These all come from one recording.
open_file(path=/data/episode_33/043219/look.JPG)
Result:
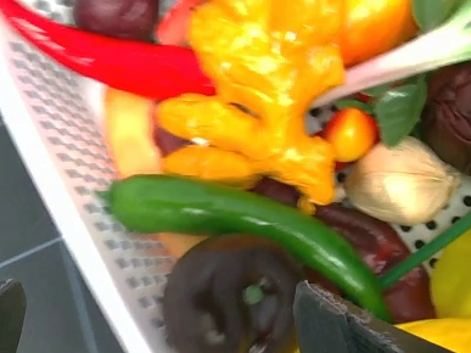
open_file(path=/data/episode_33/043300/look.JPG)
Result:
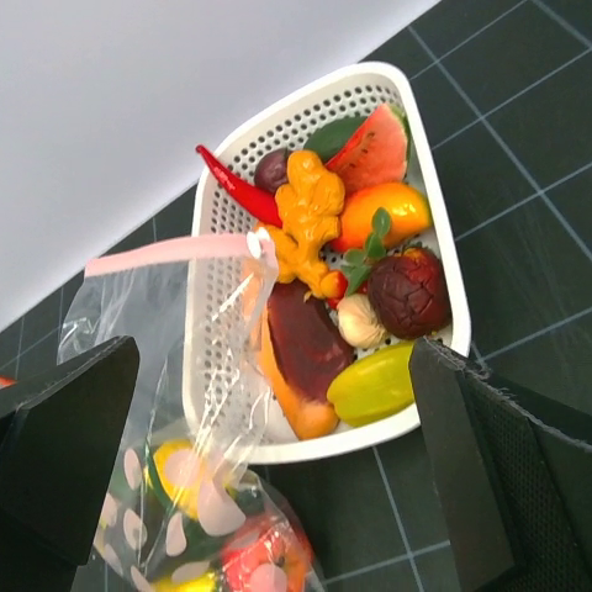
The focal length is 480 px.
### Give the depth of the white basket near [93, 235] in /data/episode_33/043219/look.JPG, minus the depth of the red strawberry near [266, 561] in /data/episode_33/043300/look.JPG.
-4.0 inches

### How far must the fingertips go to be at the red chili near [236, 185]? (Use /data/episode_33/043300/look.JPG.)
approximately 15.2 inches

